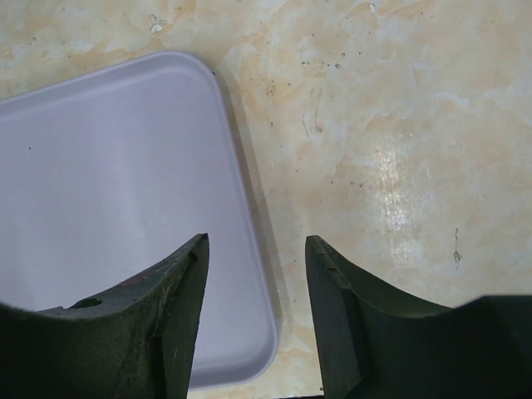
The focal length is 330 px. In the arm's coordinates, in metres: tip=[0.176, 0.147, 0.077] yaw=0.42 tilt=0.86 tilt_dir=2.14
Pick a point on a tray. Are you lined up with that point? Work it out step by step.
Tray: at (119, 164)
Spot straight below the gripper: (275, 230)
Offset right in the picture ≈ -0.108 m
Offset up in the picture ≈ 0.044 m
Picture right, in the arm's axes = (cos(yaw), sin(yaw)) = (cos(0.42), sin(0.42)) = (0.913, 0.408)
Picture up, in the arm's axes = (-sin(yaw), cos(yaw)) = (-0.408, 0.913)
Move = offset right · picture right + offset up · picture up = -0.108 · (0.913, 0.408) + 0.044 · (-0.408, 0.913) = (-0.117, -0.004) m
Goal = tip + move = (0.176, 0.147) + (-0.117, -0.004) = (0.059, 0.143) m
Distance to move = √((-0.117)² + (-0.004)²) = 0.117 m
Lined up (within 0.02 m)? 0.117 ≥ 0.02, so no
